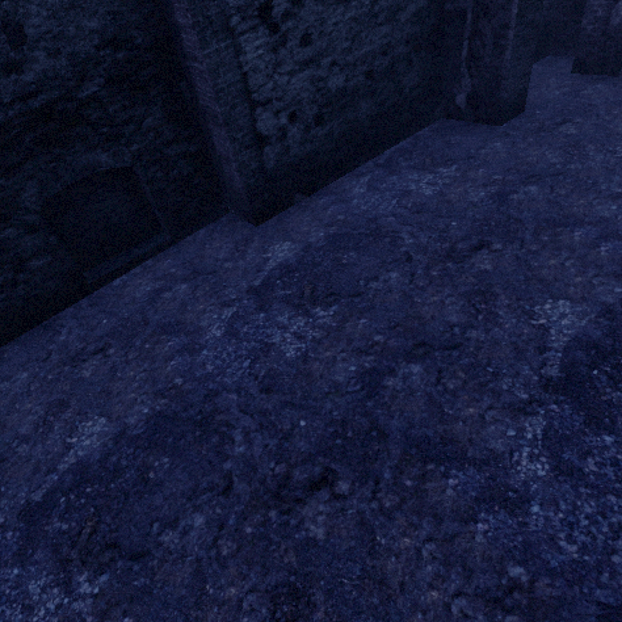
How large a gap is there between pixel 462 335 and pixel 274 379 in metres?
1.85

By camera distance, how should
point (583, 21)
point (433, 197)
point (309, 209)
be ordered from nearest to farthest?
point (433, 197), point (309, 209), point (583, 21)

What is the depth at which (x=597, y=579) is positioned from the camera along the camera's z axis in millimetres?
2575

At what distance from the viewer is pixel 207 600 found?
9.02 ft

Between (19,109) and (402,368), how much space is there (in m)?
5.04

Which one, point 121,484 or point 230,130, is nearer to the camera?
point 121,484

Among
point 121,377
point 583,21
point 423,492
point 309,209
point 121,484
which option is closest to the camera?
point 423,492

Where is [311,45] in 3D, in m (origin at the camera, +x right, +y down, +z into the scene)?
(-0.03, -3.47, 5.82)

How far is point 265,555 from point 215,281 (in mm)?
3602

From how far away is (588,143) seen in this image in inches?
250

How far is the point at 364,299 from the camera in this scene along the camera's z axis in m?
4.80

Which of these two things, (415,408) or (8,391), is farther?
(8,391)

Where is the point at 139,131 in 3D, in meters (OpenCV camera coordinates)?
(-2.31, -2.37, 5.57)

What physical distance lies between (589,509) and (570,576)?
48 centimetres

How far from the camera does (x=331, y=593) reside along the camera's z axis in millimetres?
2689

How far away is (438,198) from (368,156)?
1816 mm

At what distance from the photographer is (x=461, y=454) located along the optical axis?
10.8 feet

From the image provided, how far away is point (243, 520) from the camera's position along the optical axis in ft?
10.3

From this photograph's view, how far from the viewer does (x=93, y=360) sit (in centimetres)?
488

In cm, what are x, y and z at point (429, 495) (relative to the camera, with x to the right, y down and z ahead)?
(85, 136, 308)

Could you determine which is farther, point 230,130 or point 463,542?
point 230,130

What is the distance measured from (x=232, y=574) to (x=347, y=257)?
3773mm

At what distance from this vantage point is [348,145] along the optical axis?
22.8ft
